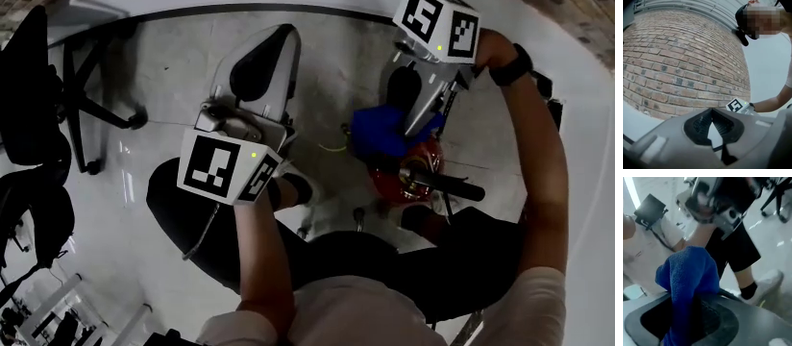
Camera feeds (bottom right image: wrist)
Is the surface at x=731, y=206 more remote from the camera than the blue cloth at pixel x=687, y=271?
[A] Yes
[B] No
A

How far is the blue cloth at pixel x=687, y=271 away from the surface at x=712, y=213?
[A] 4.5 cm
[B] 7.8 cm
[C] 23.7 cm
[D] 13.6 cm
D

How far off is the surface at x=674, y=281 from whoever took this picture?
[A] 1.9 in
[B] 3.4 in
B

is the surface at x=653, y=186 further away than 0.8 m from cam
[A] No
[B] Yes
B

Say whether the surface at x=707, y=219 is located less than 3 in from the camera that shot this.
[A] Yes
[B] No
B

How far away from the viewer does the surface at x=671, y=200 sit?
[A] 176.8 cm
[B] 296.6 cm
B

